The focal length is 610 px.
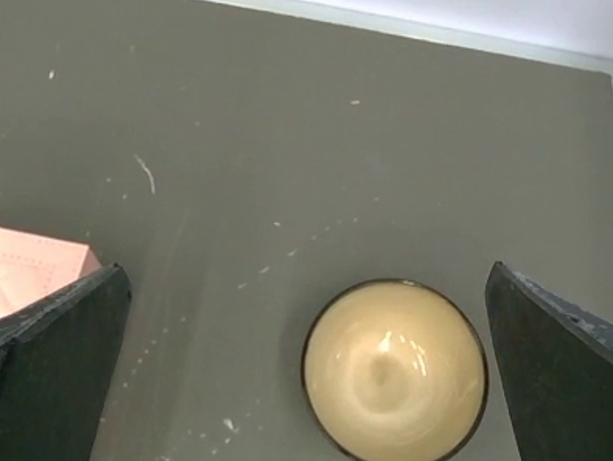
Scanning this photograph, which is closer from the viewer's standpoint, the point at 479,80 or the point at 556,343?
the point at 556,343

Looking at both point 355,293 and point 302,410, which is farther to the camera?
point 302,410

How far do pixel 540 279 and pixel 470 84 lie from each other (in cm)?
20.4

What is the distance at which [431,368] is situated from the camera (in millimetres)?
458

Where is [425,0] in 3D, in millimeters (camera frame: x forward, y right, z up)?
(607, 122, 235)

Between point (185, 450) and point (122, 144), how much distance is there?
0.856 ft

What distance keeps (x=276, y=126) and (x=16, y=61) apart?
0.247 meters

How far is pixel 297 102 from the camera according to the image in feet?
1.869

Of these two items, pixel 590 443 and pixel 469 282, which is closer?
pixel 590 443

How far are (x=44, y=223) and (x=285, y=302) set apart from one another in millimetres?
208

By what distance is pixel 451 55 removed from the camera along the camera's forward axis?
0.609m

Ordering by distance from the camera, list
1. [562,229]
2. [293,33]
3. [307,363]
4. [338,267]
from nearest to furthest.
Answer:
1. [307,363]
2. [338,267]
3. [562,229]
4. [293,33]

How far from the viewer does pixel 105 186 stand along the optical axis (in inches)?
20.49

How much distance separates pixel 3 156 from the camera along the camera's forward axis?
0.521 meters

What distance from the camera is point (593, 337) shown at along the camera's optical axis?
9.9cm

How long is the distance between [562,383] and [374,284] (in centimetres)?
33.7

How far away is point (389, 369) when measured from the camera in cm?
47.2

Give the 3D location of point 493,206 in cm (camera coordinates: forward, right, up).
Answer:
(54.9, 17.1, 2.2)

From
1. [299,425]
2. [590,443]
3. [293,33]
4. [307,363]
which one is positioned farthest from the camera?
[293,33]

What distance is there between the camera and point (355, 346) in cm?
46.7

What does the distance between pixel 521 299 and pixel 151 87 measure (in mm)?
495

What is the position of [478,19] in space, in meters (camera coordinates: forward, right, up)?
(0.621, 0.180, 0.221)

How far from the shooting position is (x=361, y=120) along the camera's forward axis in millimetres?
569
